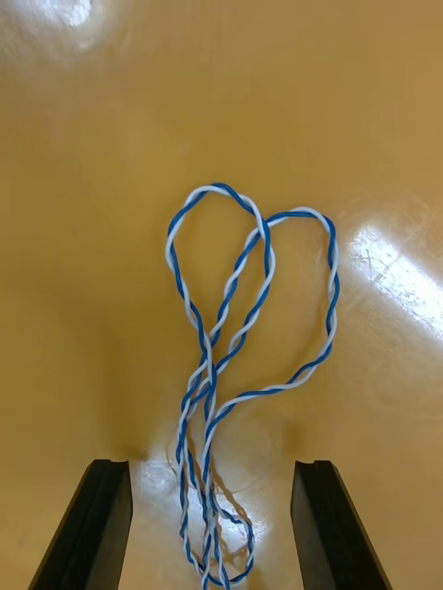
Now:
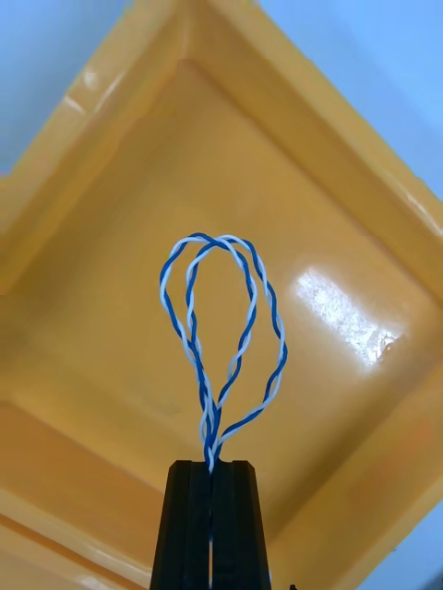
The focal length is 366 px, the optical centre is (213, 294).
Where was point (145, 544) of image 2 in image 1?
out of view
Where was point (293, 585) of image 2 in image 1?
out of view
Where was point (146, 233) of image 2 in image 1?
out of view
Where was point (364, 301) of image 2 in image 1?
out of view
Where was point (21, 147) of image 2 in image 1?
out of view
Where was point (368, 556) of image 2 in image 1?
out of view
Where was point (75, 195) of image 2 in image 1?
out of view
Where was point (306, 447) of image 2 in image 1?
out of view
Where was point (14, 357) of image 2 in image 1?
out of view
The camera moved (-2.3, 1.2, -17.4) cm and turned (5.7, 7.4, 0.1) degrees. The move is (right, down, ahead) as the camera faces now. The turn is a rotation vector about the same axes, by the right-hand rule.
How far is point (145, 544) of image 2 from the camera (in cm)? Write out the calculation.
In image 1: out of view, so can't triangulate
Estimated depth: about 25.6 cm
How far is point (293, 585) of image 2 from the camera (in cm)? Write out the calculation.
In image 1: out of view, so can't triangulate
Estimated depth: about 28.0 cm
